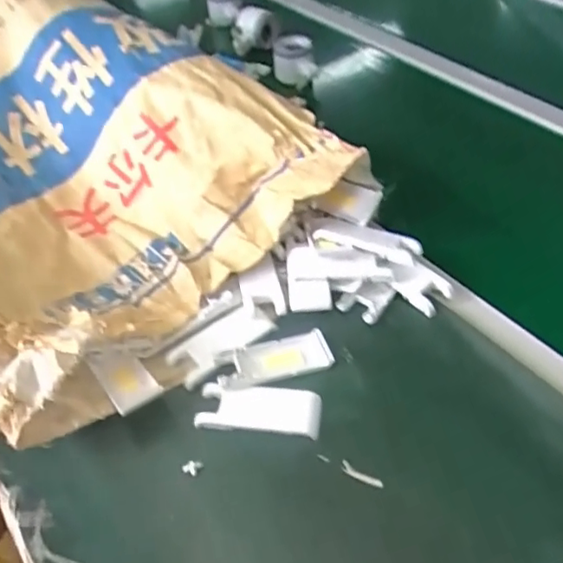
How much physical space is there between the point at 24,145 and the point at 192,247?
0.26 m

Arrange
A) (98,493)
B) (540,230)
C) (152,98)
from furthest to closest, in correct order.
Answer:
(540,230), (152,98), (98,493)

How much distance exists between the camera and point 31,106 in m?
0.70

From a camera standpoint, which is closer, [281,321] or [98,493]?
[98,493]

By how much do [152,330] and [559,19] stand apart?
3.315ft

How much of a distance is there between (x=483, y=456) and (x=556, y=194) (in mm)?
932

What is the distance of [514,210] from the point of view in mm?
1275

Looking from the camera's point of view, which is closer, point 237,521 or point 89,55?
point 237,521

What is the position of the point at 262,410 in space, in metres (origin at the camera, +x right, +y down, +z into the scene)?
(-0.017, 0.111, 0.495)

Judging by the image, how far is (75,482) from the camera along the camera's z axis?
18.62 inches

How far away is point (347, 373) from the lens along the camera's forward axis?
1.723ft

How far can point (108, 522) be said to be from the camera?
446 millimetres

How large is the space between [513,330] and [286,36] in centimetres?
66.6

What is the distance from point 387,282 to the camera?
567 mm

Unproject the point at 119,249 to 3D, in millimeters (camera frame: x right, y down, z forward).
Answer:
(-173, -35, 615)

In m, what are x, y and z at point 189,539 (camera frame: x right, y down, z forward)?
(-0.069, 0.193, 0.431)

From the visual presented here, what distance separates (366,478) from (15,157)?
21.00 inches

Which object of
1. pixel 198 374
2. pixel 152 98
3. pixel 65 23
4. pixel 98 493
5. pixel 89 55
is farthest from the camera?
pixel 65 23

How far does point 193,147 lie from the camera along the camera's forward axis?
1.936 feet

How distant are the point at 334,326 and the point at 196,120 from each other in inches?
10.62

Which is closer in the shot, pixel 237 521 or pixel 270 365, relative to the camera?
pixel 237 521

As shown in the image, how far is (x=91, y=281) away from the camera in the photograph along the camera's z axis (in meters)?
0.59

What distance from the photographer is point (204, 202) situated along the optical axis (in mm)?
605
